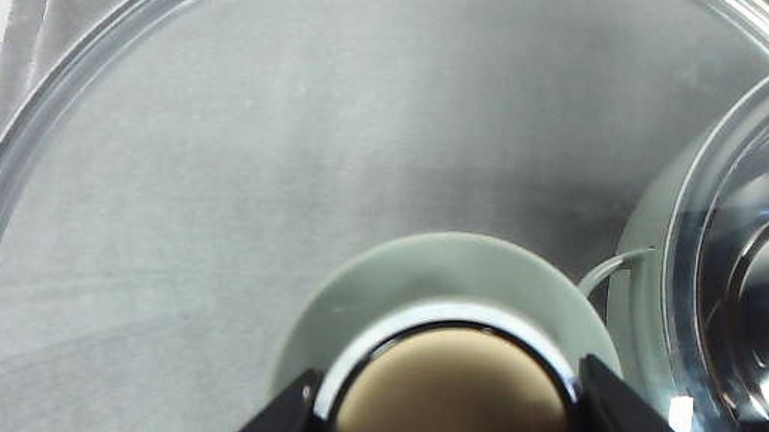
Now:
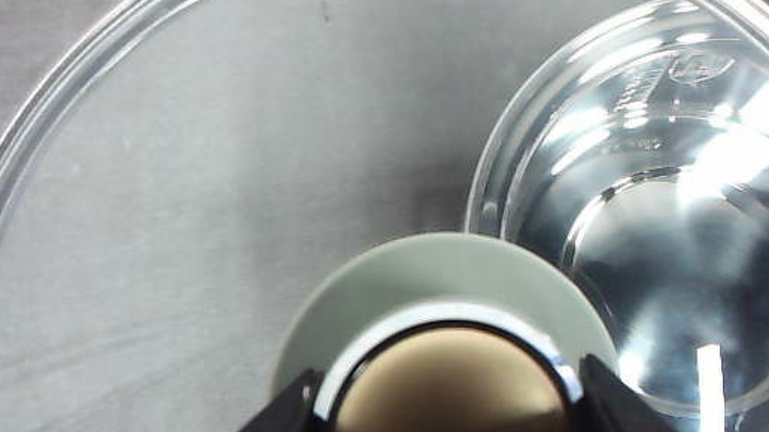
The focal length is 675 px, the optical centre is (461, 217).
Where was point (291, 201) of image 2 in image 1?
[450, 170]
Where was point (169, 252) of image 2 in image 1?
[327, 199]
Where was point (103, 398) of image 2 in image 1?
[248, 327]
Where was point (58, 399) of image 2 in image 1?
[207, 321]
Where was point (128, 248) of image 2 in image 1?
[291, 188]
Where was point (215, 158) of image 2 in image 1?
[383, 116]
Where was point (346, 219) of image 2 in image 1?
[501, 197]
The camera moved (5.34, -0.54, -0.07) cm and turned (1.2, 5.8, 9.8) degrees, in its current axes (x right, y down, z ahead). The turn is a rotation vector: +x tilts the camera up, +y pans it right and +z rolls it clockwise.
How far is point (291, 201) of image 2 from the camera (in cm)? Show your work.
Same point in image 1: (450, 170)
Lens distortion: small
Without the rotation = (450, 170) rotated by (-1.2, -5.8, -9.8) degrees = (375, 192)
Shift in x = 375 − 291 = 84 px
Pixels from centre = 375 − 461 = -86 px
Depth = (focal length × move right − pixels from centre × move ahead) / shift = (675 × 5.34 − (-86) × (-0.07)) / 84 = (3604.5 − 6.02) / 84 = 3598.48 / 84 = 42.8 cm
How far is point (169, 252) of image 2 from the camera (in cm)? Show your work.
Same point in image 1: (327, 199)
Lens distortion: small
Without the rotation = (327, 199) rotated by (-1.2, -5.8, -9.8) degrees = (255, 242)
Shift in x = 255 − 169 = 86 px
Pixels from centre = 255 − 461 = -206 px
Depth = (focal length × move right − pixels from centre × move ahead) / shift = (675 × 5.34 − (-206) × (-0.07)) / 86 = (3604.5 − 14.42) / 86 = 3590.08 / 86 = 41.7 cm
